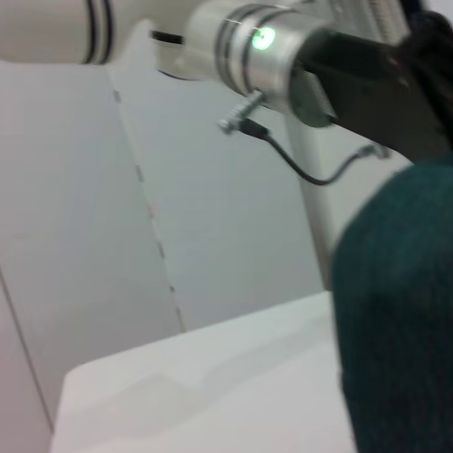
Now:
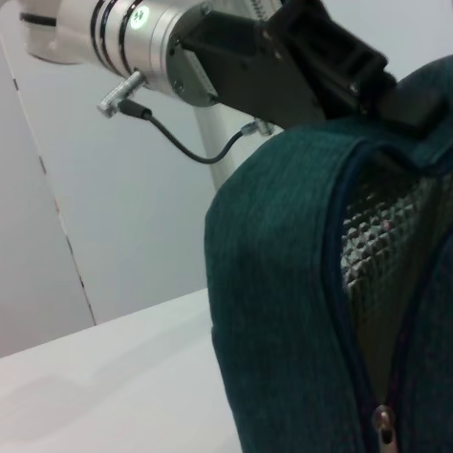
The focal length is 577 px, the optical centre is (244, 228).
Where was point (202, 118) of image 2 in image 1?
[293, 129]
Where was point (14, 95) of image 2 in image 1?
[117, 106]
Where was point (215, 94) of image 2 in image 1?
[334, 116]
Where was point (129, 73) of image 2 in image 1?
[249, 91]
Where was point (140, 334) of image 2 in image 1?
[236, 340]
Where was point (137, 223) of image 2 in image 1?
[226, 231]
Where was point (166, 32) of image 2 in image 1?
[291, 54]
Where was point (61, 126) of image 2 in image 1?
[159, 136]
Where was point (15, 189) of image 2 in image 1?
[114, 195]
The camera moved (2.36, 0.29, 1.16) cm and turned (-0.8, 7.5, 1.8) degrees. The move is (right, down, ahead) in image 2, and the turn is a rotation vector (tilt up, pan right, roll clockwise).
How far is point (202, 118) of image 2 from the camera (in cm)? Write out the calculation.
Match in image 1: (293, 129)
Lens distortion: small
With the camera's turn undone = (293, 129) rotated by (0.8, -7.5, -1.8) degrees = (214, 121)
Disparity in x = 214 - 202 = 12 px
Pixels from centre = 214 - 244 = -30 px
Depth = (focal length · move right - pixels from centre · move ahead) / disparity = (577 · 2.36 - (-30) · 1.16) / 12 = (1361.72 - (-34.8)) / 12 = 1396.52 / 12 = 116.4 cm
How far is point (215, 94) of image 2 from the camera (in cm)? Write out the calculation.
Match in image 1: (334, 116)
Lens distortion: small
With the camera's turn undone = (334, 116) rotated by (0.8, -7.5, -1.8) degrees = (254, 107)
Disparity in x = 254 - 215 = 39 px
Pixels from centre = 254 - 244 = 10 px
Depth = (focal length · move right - pixels from centre · move ahead) / disparity = (577 · 2.36 - 10 · 1.16) / 39 = (1361.72 - 11.6) / 39 = 1350.12 / 39 = 34.6 cm
